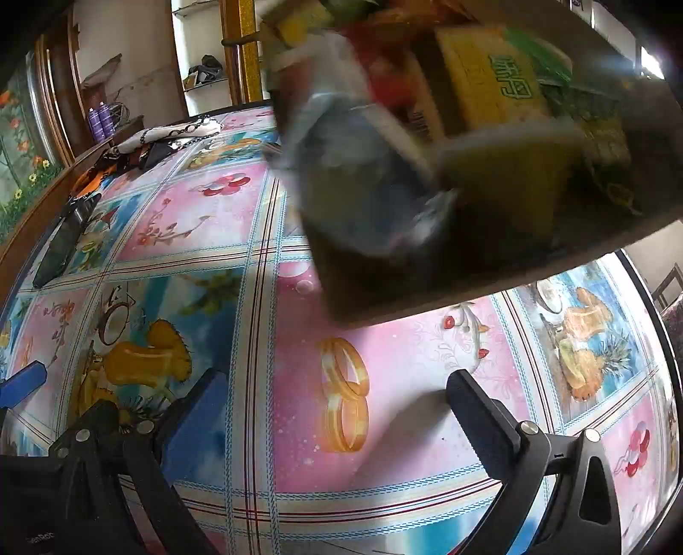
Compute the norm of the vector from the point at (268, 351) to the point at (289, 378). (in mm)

17 millimetres.

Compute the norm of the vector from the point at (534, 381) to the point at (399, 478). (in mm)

90 millimetres.

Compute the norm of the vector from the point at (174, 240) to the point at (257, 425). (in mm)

154 millimetres.

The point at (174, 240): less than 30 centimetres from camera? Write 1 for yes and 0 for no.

1

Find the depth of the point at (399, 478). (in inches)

3.4 inches.

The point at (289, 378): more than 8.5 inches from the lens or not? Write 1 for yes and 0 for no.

0

